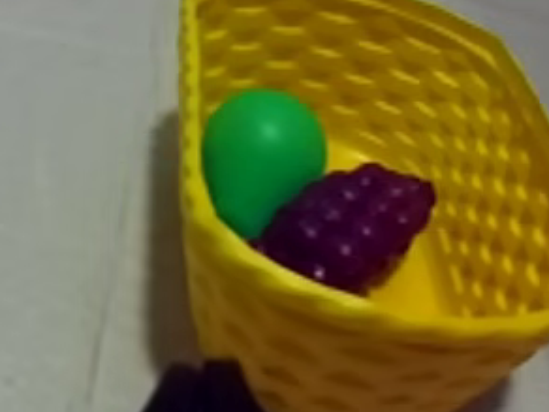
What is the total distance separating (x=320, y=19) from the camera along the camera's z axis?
1.264 ft

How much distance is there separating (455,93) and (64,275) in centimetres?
22.9

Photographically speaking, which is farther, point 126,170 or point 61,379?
point 126,170

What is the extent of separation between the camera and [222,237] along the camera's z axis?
0.222 metres

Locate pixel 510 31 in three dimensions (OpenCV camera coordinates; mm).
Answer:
(218, -161, 636)

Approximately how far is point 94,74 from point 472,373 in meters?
0.287

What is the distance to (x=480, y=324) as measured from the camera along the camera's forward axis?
0.741ft

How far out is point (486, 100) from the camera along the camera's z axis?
38.4 centimetres

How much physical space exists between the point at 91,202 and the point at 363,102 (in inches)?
6.44

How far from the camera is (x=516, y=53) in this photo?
23.90 inches

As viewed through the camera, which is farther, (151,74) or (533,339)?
(151,74)

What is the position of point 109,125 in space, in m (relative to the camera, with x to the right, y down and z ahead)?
(-0.092, -0.045, 0.400)

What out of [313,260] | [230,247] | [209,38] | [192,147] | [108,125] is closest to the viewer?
[230,247]

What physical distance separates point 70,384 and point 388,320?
14.2 centimetres

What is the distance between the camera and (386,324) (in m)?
0.217

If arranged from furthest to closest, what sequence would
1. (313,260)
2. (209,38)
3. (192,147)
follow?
(209,38)
(313,260)
(192,147)

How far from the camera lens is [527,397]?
0.345 metres

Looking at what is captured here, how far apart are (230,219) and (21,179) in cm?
10.8

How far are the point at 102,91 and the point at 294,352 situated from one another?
236 mm

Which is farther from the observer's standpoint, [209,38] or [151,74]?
[151,74]

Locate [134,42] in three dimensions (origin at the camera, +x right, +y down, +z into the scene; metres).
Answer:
(-0.090, -0.107, 0.462)

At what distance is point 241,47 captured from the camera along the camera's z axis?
0.381m

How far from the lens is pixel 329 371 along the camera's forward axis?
0.809 ft
